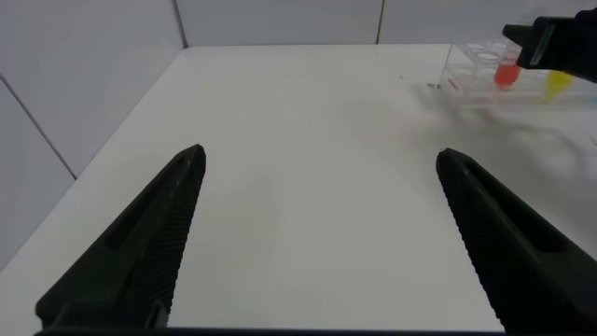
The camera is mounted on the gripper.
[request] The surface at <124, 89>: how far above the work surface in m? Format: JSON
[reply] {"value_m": 0.034}
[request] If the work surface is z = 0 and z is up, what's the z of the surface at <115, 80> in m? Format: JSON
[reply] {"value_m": 0.054}
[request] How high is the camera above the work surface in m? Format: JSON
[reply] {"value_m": 0.234}
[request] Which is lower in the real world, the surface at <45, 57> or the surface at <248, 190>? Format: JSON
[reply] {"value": "surface at <248, 190>"}
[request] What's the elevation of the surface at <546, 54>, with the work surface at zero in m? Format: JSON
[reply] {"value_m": 0.107}
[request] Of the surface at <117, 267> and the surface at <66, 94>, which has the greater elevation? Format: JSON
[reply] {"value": "surface at <117, 267>"}
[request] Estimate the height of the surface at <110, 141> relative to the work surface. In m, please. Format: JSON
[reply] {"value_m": 0.000}
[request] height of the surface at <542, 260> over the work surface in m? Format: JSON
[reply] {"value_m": 0.170}
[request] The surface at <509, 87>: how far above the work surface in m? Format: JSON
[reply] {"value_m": 0.023}
